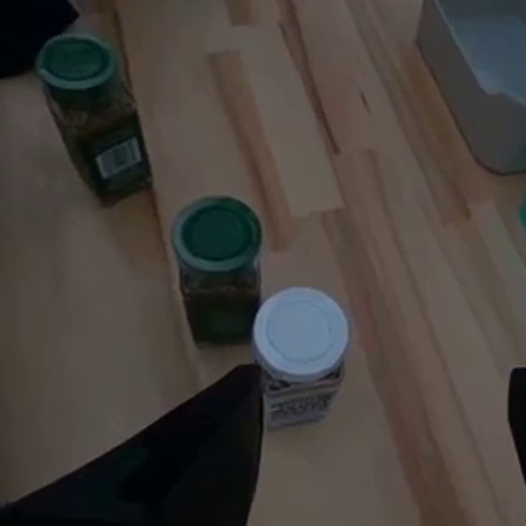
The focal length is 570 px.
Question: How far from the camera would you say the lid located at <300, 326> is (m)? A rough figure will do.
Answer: Approximately 0.27 metres.

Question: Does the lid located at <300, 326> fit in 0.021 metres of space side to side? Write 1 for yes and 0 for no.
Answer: 0

